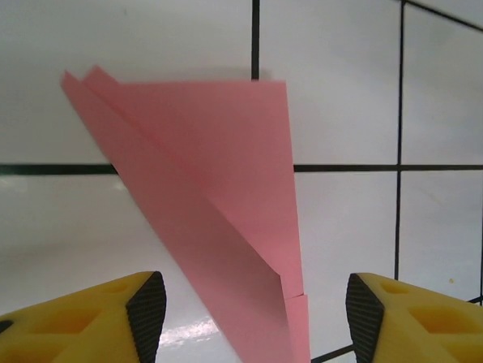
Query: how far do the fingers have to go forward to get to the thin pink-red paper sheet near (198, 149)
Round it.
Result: ~5 centimetres
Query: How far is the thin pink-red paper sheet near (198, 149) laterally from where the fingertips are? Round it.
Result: 2 centimetres left
